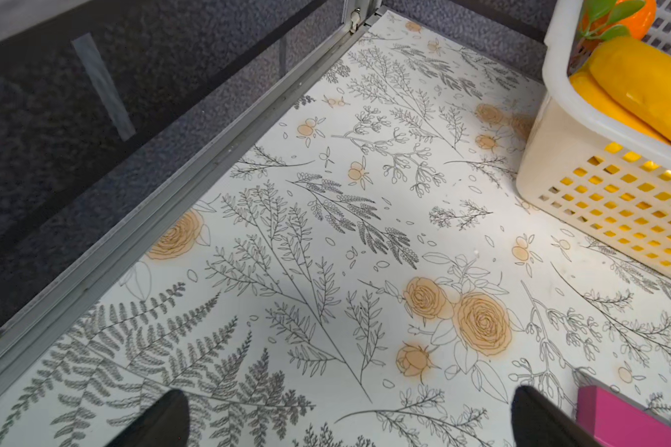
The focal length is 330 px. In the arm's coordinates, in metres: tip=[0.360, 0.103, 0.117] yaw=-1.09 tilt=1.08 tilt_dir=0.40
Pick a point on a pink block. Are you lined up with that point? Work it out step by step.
Pink block: pixel (636, 438)
Where the gripper would land if lowered vertically: (315, 428)
Offset right in the image ~ 0.179 m
Offset up in the image ~ -0.003 m
Image right, in the arm's axes = (cos(yaw), sin(yaw)) = (cos(-1.09), sin(-1.09)) = (0.462, -0.887)
Image up, in the arm's axes = (-sin(yaw), cos(yaw)) = (0.887, 0.462)
Move = offset right * image right + offset up * image up = 0.179 * (0.462, -0.887) + (-0.003) * (0.887, 0.462) = (0.080, -0.160) m
Target = tip + move = (0.360, 0.103) + (0.080, -0.160) = (0.440, -0.057) m
Length of the move = sqrt(0.080**2 + (-0.160)**2) = 0.179 m
Lined up (within 0.02 m)? 0.179 >= 0.02, so no
